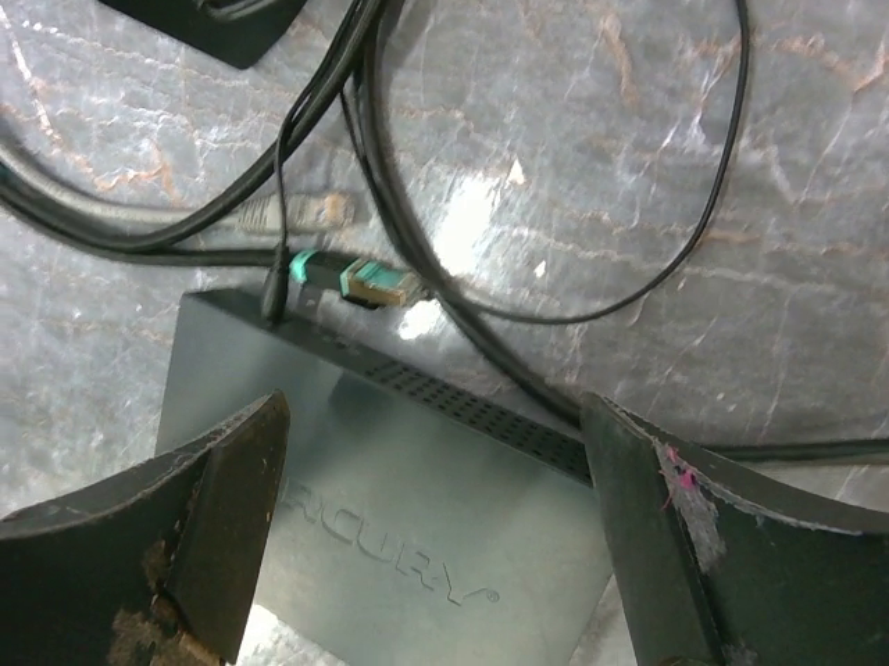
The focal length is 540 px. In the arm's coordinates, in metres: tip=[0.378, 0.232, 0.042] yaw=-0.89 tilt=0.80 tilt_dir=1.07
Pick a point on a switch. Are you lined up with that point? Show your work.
Switch: at (404, 501)
Where the gripper would land, going straight down: (446, 402)
Gap right in the picture ≈ -0.012 m
Gap up in the picture ≈ -0.031 m
Picture right, in the arm's axes = (cos(yaw), sin(yaw)) = (cos(-0.89), sin(-0.89)) = (0.629, -0.777)
Picture up, in the arm's axes = (-sin(yaw), cos(yaw)) = (0.777, 0.629)
Move = gap right × picture right + gap up × picture up = -0.012 × (0.629, -0.777) + (-0.031) × (0.777, 0.629) = (-0.032, -0.010) m
New position = tip + move = (0.378, 0.232) + (-0.032, -0.010) = (0.346, 0.222) m
Distance to move = √((-0.032)² + (-0.010)²) = 0.034 m
Lined up (within 0.02 m)? 0.034 ≥ 0.02, so no
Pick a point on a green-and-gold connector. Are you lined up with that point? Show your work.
Green-and-gold connector: at (349, 278)
Where the gripper would land, going straight down: (446, 402)
Gap right in the picture ≈ -0.036 m
Gap up in the picture ≈ 0.035 m
Picture right, in the arm's axes = (cos(yaw), sin(yaw)) = (cos(-0.89), sin(-0.89)) = (0.629, -0.777)
Picture up, in the arm's axes = (-sin(yaw), cos(yaw)) = (0.777, 0.629)
Move = gap right × picture right + gap up × picture up = -0.036 × (0.629, -0.777) + 0.035 × (0.777, 0.629) = (0.005, 0.050) m
New position = tip + move = (0.378, 0.232) + (0.005, 0.050) = (0.383, 0.282) m
Distance to move = √(0.005² + 0.050²) = 0.050 m
Lined up (within 0.02 m)? 0.050 ≥ 0.02, so no
